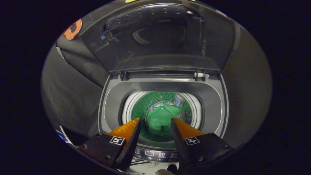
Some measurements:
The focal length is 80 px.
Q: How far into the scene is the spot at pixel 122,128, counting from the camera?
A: 0.102 m.
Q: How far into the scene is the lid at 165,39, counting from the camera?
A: 0.139 m.
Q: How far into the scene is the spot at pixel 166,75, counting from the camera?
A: 0.241 m.
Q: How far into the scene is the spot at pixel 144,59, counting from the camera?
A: 0.209 m.
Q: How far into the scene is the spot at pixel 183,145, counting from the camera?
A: 0.063 m.
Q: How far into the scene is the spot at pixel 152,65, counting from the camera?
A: 0.230 m.
